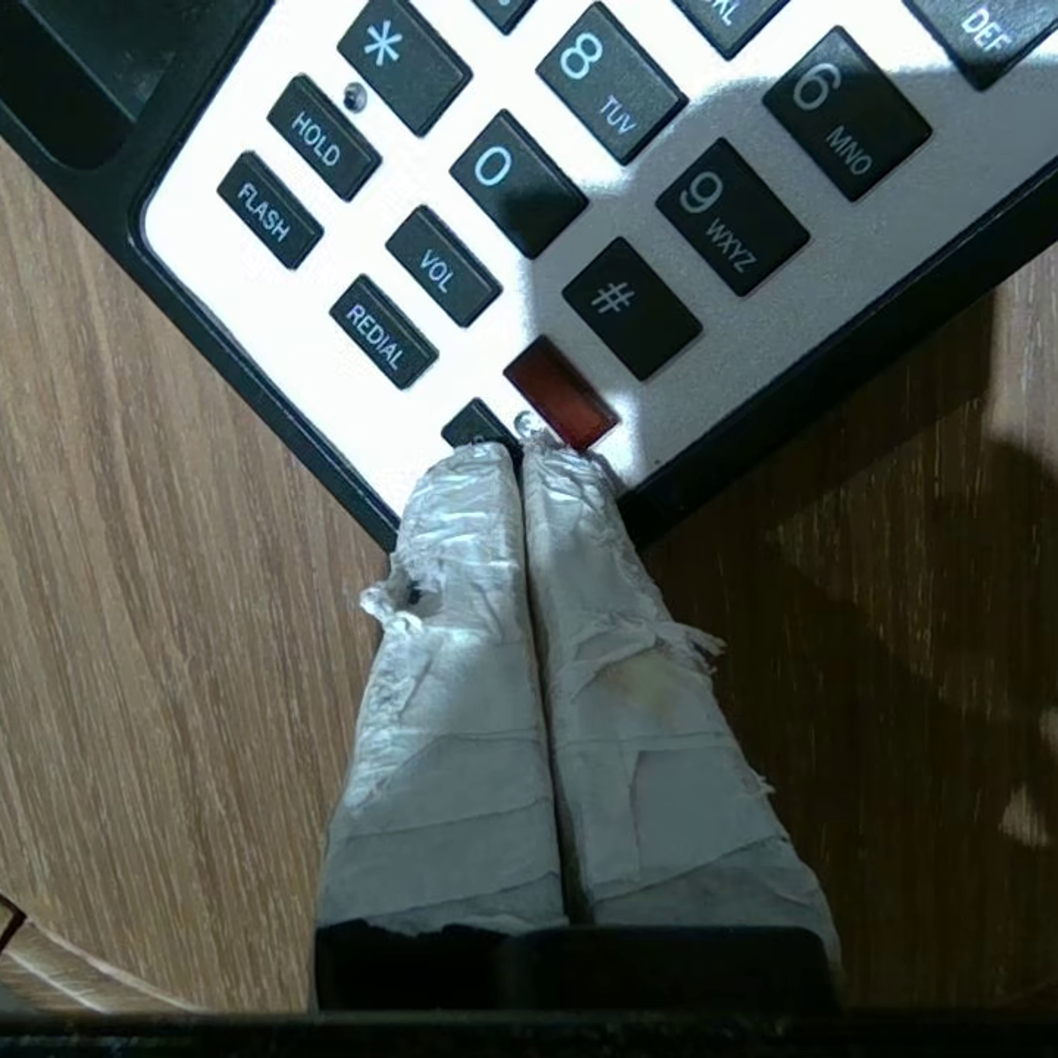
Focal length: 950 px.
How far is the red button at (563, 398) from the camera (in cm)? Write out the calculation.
True span ≈ 1.5 cm
Edges: (523, 352), (600, 439)
Span in the image = √((600 − 523)² + (439 − 352)²) = 116 px
Depth = focal length × true span / span in the image = 950 × 1.5 / 116 = 12.3 cm
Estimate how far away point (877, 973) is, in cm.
17.0
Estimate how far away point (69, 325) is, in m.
0.179
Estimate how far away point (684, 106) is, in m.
0.102
